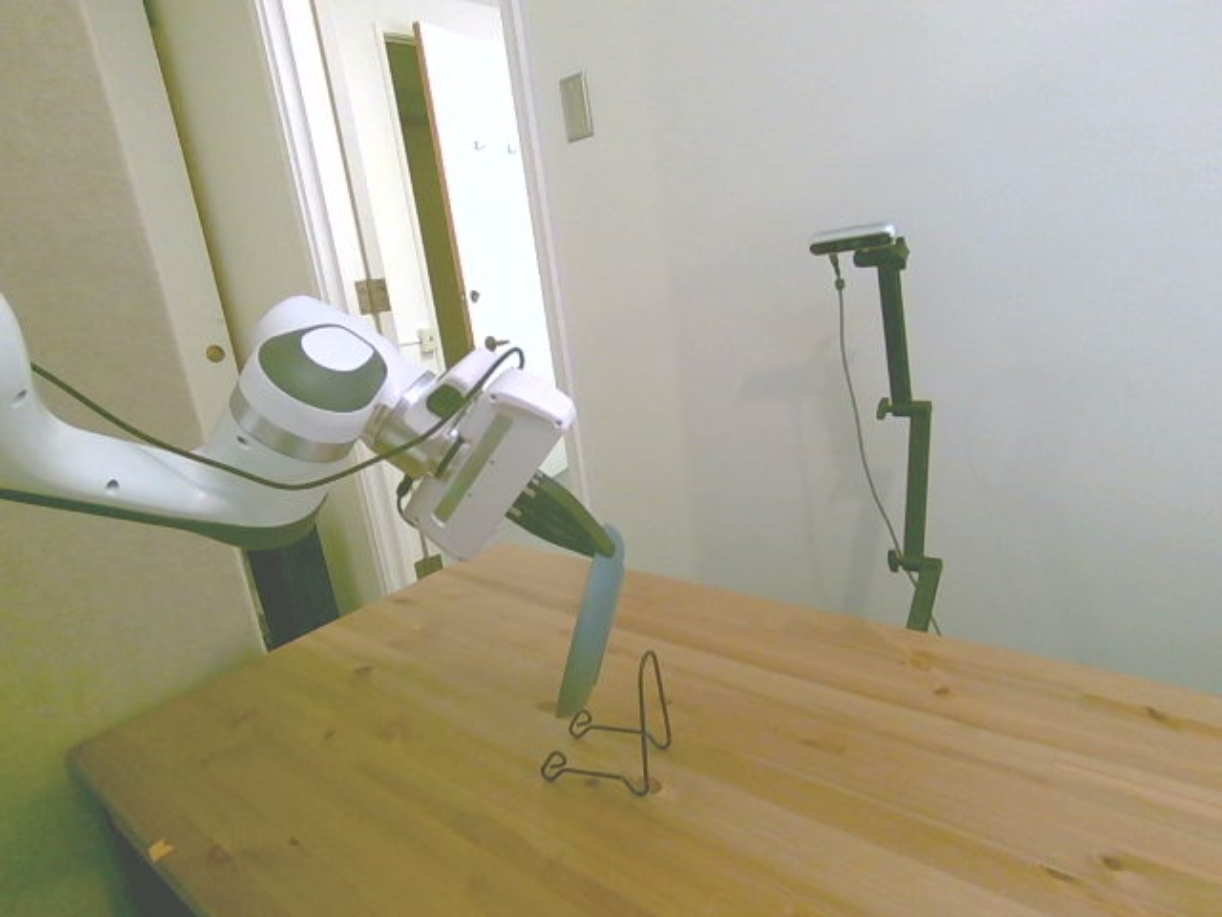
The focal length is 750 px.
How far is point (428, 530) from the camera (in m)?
0.69
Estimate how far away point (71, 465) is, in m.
0.48
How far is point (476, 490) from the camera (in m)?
0.66
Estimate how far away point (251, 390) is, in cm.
52.4
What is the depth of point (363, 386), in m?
0.55
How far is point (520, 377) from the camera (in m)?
0.62
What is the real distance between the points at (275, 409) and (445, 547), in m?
0.23
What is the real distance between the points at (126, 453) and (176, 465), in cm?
3.5
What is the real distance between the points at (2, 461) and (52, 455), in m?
0.03
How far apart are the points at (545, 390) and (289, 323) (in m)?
0.21
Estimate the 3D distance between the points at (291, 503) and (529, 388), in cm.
20.3
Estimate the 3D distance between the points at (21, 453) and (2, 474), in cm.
1.9
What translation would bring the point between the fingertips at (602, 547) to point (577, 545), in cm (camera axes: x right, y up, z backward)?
-2.2, 0.3, 0.9
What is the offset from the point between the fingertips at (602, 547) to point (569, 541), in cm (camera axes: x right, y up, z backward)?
-2.9, 0.6, 0.9
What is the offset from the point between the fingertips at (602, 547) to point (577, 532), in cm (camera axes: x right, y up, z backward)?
-2.2, 1.6, 1.6
